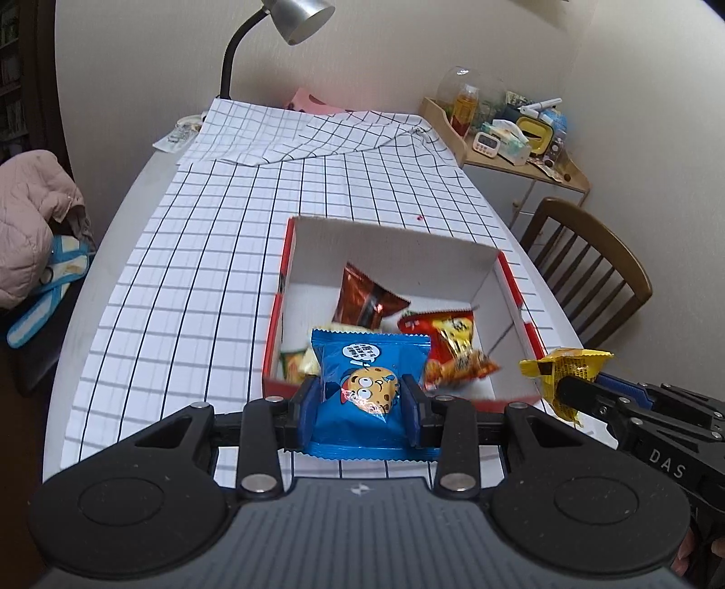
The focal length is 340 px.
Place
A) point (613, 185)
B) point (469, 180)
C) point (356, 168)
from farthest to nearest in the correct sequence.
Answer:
1. point (613, 185)
2. point (469, 180)
3. point (356, 168)

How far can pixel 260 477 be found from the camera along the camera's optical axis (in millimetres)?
60

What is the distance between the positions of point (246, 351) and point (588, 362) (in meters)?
0.34

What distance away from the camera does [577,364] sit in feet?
0.58

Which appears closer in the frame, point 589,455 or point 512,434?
point 589,455

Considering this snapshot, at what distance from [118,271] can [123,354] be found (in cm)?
15.0

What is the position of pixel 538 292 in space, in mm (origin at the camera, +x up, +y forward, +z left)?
(18, 565, -332)

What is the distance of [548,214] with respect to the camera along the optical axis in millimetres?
892

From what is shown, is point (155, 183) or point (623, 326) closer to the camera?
point (155, 183)

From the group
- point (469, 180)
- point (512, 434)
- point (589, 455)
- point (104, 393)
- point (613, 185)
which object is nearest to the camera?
point (589, 455)

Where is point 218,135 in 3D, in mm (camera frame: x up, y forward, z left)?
(408, 711, 345)

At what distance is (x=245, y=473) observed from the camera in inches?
2.41

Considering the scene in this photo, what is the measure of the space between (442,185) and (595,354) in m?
0.66

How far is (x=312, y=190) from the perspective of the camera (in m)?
0.63

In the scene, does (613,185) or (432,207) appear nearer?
(432,207)

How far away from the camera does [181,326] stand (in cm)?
38.0

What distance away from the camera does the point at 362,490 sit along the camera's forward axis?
0.191 feet

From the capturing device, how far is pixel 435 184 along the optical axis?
2.464 ft

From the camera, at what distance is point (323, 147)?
0.77m

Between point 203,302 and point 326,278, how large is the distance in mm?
169

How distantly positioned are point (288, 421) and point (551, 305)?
58.7cm

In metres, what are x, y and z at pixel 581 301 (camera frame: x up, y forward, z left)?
(0.000, 0.958, -0.742)

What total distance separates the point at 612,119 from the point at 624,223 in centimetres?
39.1
